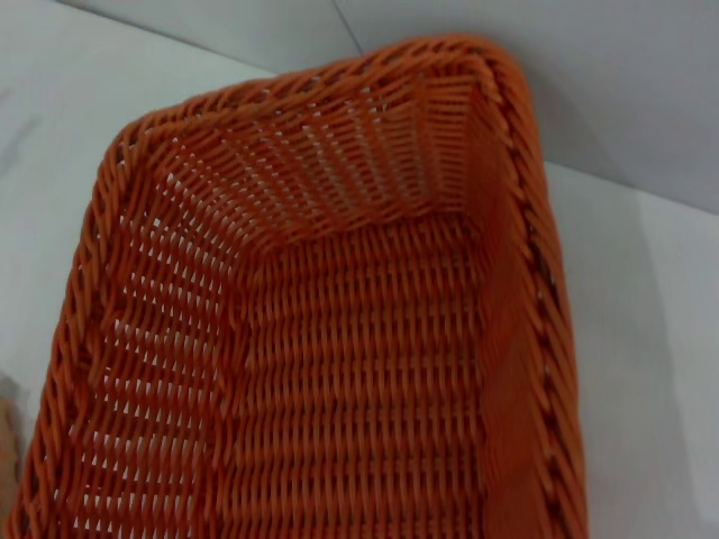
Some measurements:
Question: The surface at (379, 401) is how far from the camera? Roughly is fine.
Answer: It's roughly 13 in from the lens.

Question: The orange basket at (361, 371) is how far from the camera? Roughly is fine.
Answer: It's roughly 13 in from the lens.

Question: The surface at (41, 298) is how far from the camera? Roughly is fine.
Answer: It's roughly 18 in from the lens.

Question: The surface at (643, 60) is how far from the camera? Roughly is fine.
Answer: It's roughly 10 in from the lens.

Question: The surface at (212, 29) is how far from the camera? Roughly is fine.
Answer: It's roughly 18 in from the lens.

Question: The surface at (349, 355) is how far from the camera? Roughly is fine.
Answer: It's roughly 14 in from the lens.

